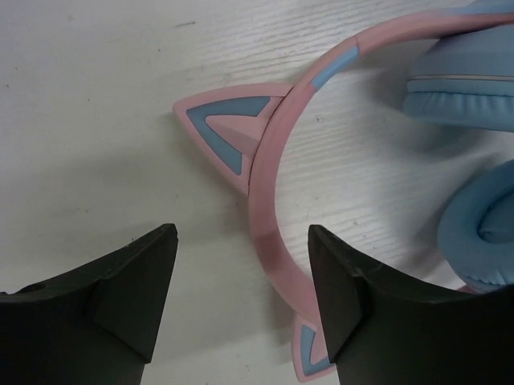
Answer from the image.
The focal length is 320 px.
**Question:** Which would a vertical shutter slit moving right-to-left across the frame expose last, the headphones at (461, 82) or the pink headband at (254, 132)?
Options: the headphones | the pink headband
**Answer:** the pink headband

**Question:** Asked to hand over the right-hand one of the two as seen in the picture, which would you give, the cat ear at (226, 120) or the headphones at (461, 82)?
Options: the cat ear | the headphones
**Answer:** the headphones

